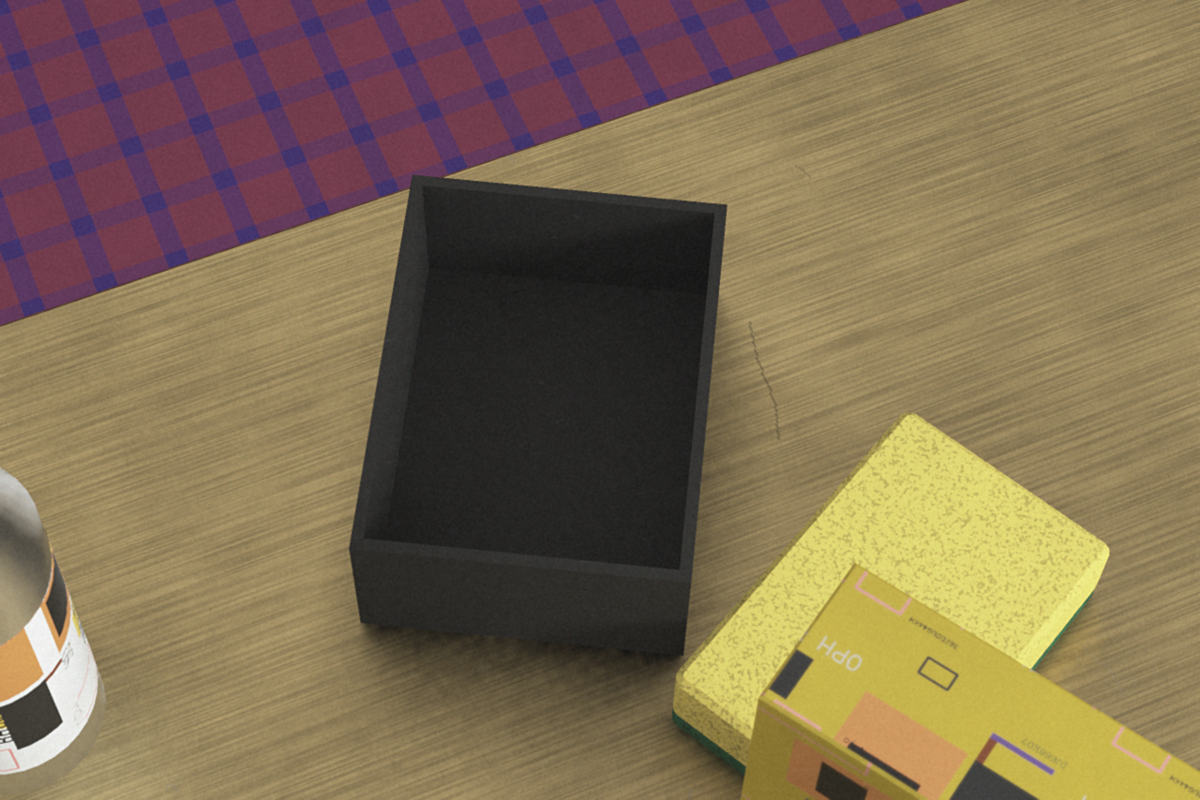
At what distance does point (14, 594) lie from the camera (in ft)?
2.01

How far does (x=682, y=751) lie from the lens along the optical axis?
70.7 cm

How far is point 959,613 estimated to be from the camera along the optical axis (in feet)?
2.29

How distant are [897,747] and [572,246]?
263mm

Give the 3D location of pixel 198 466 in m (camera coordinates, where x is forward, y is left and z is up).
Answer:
(0.748, 0.116, -0.019)

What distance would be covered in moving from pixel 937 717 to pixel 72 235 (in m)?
1.44

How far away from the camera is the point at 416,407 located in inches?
29.73

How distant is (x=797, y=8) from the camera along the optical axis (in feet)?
6.58

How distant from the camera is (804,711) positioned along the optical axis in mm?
539

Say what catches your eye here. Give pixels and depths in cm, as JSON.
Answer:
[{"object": "tray", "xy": [540, 416], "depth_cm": 75.4}]

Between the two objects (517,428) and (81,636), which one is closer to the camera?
(81,636)

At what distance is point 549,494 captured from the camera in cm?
74.2

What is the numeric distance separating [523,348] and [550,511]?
55mm

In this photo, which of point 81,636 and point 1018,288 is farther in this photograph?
point 1018,288

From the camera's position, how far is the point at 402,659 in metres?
0.72

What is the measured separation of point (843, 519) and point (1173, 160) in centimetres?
18.3

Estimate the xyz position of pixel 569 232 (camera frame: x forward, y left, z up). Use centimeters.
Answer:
(75.4, 0.9, 4.9)

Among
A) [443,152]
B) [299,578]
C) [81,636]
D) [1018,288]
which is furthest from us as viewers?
[443,152]
